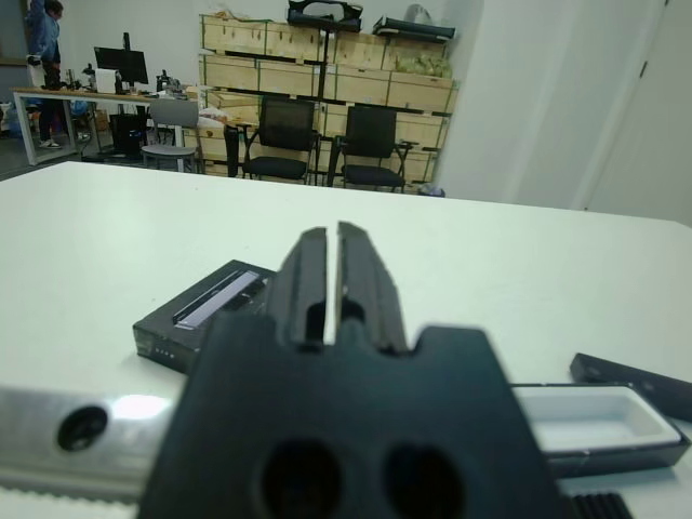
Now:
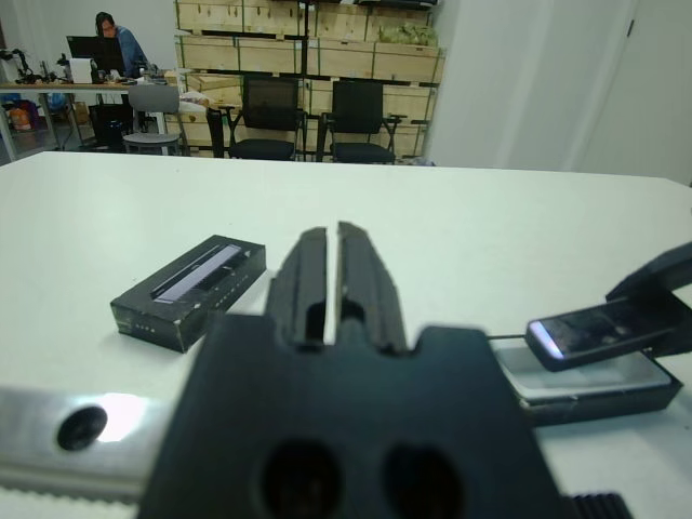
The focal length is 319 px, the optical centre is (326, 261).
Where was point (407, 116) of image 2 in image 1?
[418, 143]
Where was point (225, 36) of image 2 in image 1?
[247, 57]
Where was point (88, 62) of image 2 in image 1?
[113, 73]
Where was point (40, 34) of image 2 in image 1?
[68, 42]
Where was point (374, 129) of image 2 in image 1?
[386, 153]
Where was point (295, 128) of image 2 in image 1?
[309, 148]
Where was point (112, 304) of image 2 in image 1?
[135, 327]
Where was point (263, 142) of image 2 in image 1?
[276, 160]
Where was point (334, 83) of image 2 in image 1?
[349, 108]
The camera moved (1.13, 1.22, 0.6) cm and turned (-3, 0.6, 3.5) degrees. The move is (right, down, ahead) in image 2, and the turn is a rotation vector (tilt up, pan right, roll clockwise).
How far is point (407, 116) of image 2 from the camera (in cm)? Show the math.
Same point in image 1: (418, 143)
Lens distortion: small
With the camera's turn undone = (418, 143) rotated by (3, -0.6, -3.5) degrees = (408, 119)
Parallax in y = 119 - 116 = 3 px, too small to triangulate
Depth ≈ 213.9 cm
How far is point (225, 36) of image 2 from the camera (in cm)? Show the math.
Same point in image 1: (247, 57)
Lens distortion: small
With the camera's turn undone = (247, 57) rotated by (3, -0.6, -3.5) degrees = (227, 38)
Parallax in x = 227 - 225 = 2 px, too small to triangulate
Depth ≈ 199.2 cm
